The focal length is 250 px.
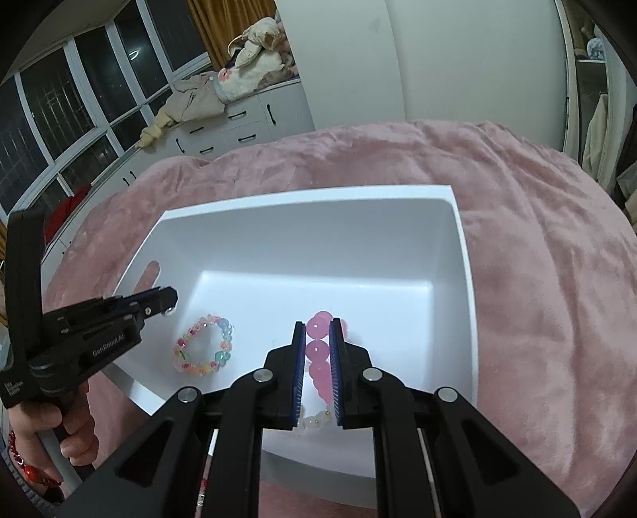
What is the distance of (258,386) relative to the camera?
0.071 metres

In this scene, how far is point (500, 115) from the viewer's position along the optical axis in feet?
2.208

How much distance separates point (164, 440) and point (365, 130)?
1.623 ft

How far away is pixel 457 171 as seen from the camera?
270 mm

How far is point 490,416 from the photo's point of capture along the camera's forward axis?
121mm

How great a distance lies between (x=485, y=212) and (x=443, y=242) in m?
0.114

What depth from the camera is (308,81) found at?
2.488 ft

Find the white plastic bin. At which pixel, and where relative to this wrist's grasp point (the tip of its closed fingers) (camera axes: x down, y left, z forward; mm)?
(311, 195), offset (-88, 6, 47)

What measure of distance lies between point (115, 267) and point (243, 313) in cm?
34.4

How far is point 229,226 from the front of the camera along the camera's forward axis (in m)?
0.214

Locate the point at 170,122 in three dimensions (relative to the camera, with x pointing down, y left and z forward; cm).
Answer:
(-98.5, 102.1, 125.6)

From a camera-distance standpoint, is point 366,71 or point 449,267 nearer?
point 449,267

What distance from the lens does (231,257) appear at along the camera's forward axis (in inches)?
10.00

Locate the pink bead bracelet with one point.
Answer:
(319, 359)

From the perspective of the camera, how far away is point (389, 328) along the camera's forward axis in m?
0.202

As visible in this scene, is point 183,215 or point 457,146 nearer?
point 183,215

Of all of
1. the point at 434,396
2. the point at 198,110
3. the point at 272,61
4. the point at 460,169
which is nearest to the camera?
the point at 434,396

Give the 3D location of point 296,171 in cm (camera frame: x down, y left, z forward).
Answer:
(-14.8, 3.6, 36.8)

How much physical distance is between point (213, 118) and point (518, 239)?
1.645 meters
